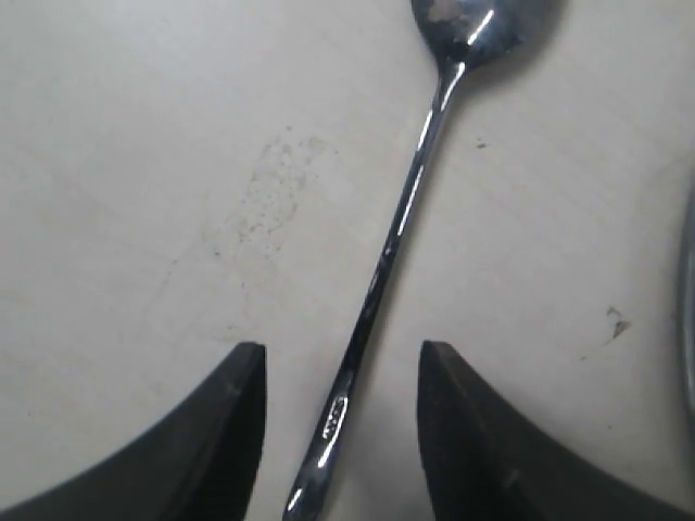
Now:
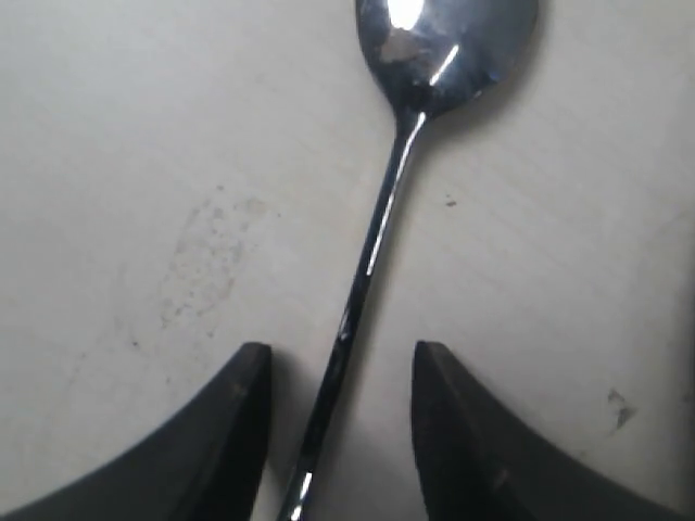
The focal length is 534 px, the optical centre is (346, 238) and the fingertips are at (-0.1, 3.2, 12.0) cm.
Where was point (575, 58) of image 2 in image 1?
[592, 24]
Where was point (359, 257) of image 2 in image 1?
[402, 190]
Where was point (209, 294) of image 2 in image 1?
[277, 216]
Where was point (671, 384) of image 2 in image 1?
[661, 303]
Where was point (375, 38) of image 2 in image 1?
[424, 1]
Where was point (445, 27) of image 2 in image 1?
out of view
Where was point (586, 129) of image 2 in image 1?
[599, 85]
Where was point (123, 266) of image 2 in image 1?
[208, 190]
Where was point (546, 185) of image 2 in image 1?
[562, 131]
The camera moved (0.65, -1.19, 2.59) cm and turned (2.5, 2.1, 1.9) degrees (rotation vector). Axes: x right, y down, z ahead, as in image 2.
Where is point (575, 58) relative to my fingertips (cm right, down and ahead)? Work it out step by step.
In image 1: (592, 24)
Lens distortion: small
With the camera's turn undone = (592, 24) rotated by (-2.5, -2.1, -1.9) degrees = (558, 46)
Parallax in x = 558 − 575 = -17 px
Pixels from centre = 558 − 346 = 212 px
Depth = (focal length × move right − pixels from centre × move ahead) / parallax = (534 × 0.65 − 212 × 2.59) / (-17) = (347.1 − 549.08) / (-17) = -201.98 / (-17) = 11.9 cm
Right of the camera = (x − centre x) × depth / focal length = (575 − 346) × 11.9 / 534 = 5.1 cm
Down from the camera = (y − centre y) × depth / focal length = (58 − 238) × 11.9 / 534 = -4.0 cm
From the fingertips = (right, down, depth) − fingertips = (5.1, -4.0, 11.9) − (-0.1, 3.2, 12.0) = (5.2, -7.2, -0.1) cm
Between the fingers? no
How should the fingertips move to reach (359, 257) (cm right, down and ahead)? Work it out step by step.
In image 1: (402, 190)
Lens distortion: small
With the camera's turn undone = (402, 190) rotated by (-2.5, -2.1, -1.9) degrees = (381, 212)
Parallax in y = 212 − 257 = -45 px
Pixels from centre = 212 − 238 = -26 px
Depth = (focal length × move down − pixels from centre × move ahead) / parallax = (534 × (-1.19) − (-26) × 2.59) / (-45) = (-635.46 − (-67.34)) / (-45) = -568.12 / (-45) = 12.6 cm
Right of the camera = (x − centre x) × depth / focal length = (359 − 346) × 12.6 / 534 = 0.3 cm
Down from the camera = (y − centre y) × depth / focal length = (257 − 238) × 12.6 / 534 = 0.4 cm
From the fingertips = (right, down, depth) − fingertips = (0.3, 0.4, 12.6) − (-0.1, 3.2, 12.0) = (0.4, -2.8, 0.6) cm
Between the fingers? no
